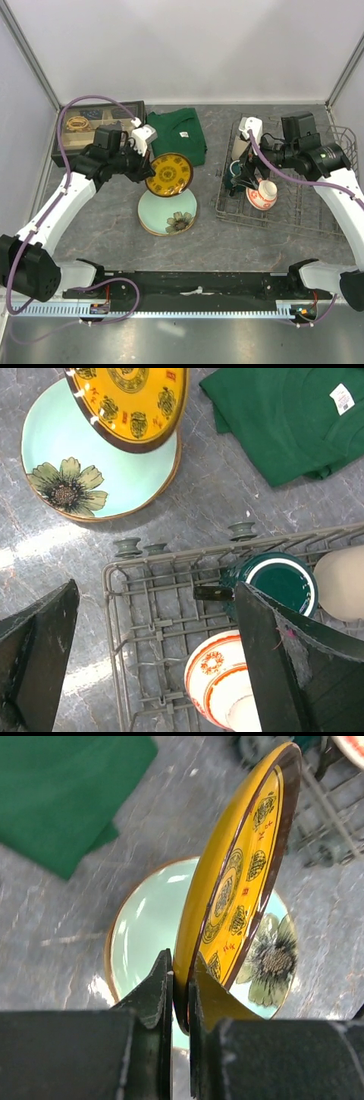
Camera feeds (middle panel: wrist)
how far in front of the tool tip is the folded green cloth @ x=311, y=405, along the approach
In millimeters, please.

328 mm

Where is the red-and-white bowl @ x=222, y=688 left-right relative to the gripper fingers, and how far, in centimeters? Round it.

6 cm right

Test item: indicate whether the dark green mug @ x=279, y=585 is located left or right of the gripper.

Right

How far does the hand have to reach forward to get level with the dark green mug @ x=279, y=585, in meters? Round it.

0.09 m

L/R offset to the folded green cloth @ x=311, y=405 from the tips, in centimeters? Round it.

20 cm right

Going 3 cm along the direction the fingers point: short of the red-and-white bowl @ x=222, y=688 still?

No

